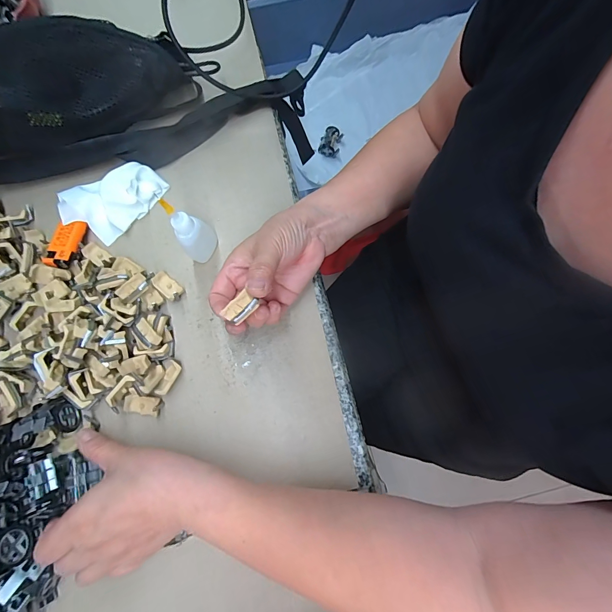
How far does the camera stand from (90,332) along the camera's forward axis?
289mm

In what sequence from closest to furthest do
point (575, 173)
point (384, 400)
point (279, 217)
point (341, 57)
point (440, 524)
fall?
point (575, 173) < point (440, 524) < point (279, 217) < point (384, 400) < point (341, 57)

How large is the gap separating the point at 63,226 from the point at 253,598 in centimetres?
38.7

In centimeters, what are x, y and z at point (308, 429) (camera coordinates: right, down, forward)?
(0.1, 11.2, 30.6)

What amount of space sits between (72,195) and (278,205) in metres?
0.220

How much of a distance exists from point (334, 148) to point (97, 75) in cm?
42.7

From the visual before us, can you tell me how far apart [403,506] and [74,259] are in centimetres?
37.1

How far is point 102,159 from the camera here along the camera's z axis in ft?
1.206

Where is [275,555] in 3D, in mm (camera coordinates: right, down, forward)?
(-20, 161, 219)

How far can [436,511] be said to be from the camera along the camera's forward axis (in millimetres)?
238

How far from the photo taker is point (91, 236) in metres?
0.355

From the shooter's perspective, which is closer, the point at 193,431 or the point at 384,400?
the point at 193,431

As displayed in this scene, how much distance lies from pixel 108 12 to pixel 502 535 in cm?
74.4

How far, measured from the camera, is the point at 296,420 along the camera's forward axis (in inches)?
12.13

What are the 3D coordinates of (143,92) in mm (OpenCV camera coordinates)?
(-170, -221, 347)

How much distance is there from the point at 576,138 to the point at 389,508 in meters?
0.243

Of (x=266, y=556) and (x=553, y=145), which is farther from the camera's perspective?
(x=266, y=556)

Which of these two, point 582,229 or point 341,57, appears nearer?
point 582,229

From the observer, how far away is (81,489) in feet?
0.952

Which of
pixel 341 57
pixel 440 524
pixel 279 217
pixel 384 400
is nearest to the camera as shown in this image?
pixel 440 524

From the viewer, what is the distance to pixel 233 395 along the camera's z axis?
31.4 cm

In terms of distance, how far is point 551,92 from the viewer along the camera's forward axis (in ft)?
0.552

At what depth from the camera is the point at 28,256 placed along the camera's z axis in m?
0.337
